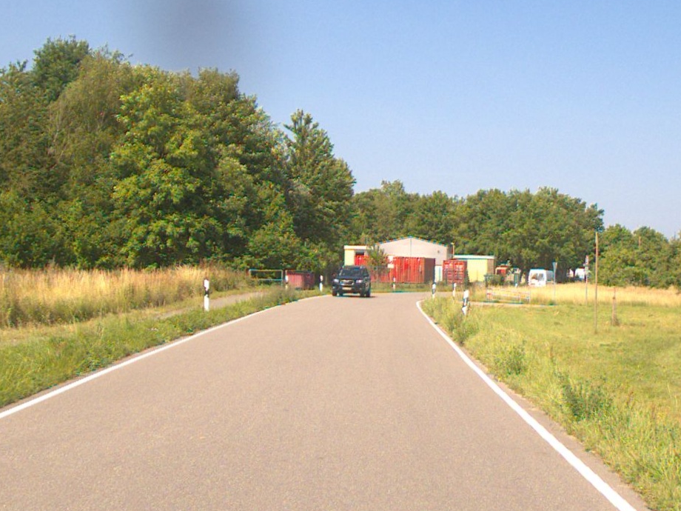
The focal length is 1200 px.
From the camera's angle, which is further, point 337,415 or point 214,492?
point 337,415

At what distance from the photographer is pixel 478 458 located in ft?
32.0

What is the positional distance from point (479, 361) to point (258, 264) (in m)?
56.2

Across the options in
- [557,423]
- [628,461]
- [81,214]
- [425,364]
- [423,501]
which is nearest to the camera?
[423,501]

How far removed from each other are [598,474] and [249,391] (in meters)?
6.60

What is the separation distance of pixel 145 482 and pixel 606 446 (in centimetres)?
397

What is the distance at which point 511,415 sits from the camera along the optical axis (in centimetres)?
1302

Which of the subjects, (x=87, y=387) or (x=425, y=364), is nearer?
(x=87, y=387)

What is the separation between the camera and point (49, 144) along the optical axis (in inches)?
3143

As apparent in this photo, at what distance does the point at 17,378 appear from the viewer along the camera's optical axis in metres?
14.7

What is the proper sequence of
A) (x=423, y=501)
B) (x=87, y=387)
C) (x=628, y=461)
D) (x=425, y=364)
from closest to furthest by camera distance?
(x=423, y=501), (x=628, y=461), (x=87, y=387), (x=425, y=364)

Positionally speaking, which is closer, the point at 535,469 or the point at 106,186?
the point at 535,469

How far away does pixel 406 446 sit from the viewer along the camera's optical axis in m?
10.5

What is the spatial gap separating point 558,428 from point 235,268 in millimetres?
65562

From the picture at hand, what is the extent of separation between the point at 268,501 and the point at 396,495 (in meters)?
0.91

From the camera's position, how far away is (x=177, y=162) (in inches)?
3023

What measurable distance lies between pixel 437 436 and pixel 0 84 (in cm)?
7389

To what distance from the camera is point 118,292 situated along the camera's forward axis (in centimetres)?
4201

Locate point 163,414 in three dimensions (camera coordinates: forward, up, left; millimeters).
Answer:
(12545, -1574, 1832)

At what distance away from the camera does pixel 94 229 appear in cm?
7297

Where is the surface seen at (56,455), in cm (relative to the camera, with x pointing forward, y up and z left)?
(984, -155, 230)

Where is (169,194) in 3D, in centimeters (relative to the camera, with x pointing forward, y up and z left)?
(7461, 358, 1050)

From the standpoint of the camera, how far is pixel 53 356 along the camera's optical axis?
56.8 feet
